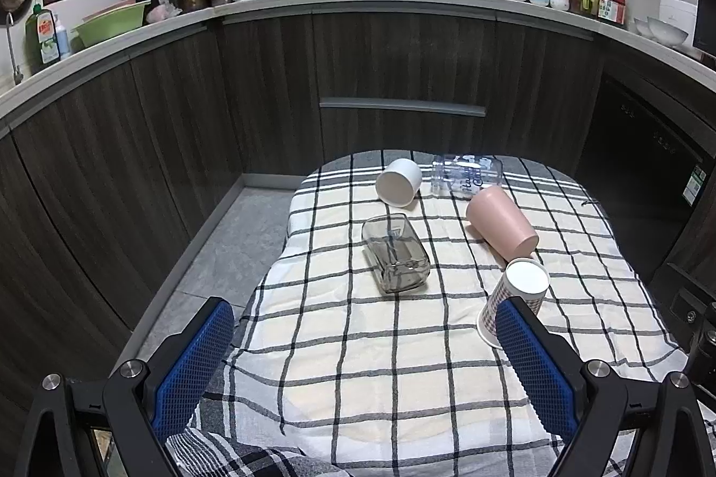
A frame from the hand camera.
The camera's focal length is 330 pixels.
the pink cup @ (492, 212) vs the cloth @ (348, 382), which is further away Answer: pink cup
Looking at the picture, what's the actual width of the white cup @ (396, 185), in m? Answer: 0.065
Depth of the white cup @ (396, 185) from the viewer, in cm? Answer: 53.9
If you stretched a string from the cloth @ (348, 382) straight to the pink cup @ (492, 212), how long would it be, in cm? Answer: 30.6
